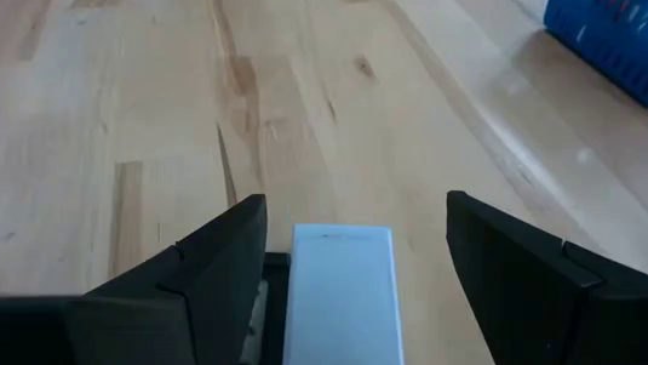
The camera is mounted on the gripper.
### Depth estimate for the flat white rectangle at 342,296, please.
The depth is 12.4 cm.

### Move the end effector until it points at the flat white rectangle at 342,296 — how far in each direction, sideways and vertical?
Move 0.6 cm left and 3.1 cm down to align with the flat white rectangle at 342,296.

